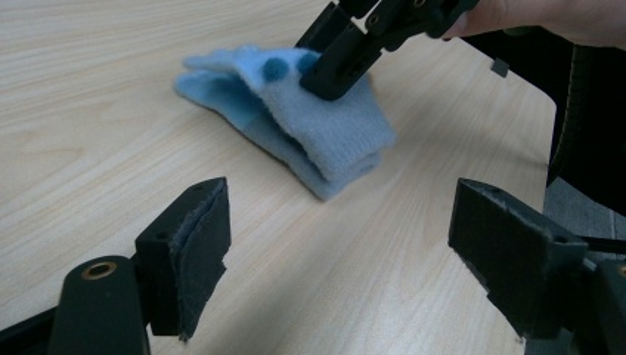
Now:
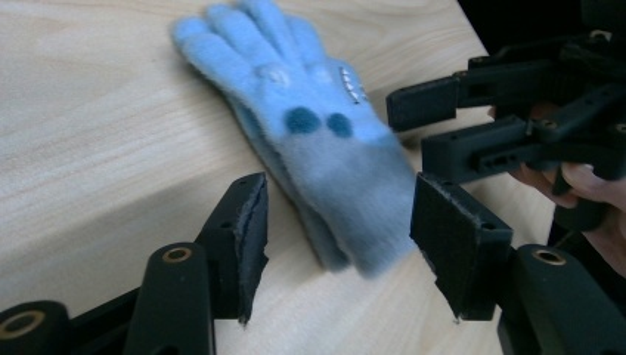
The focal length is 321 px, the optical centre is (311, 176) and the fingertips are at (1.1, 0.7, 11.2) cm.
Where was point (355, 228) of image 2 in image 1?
[319, 147]
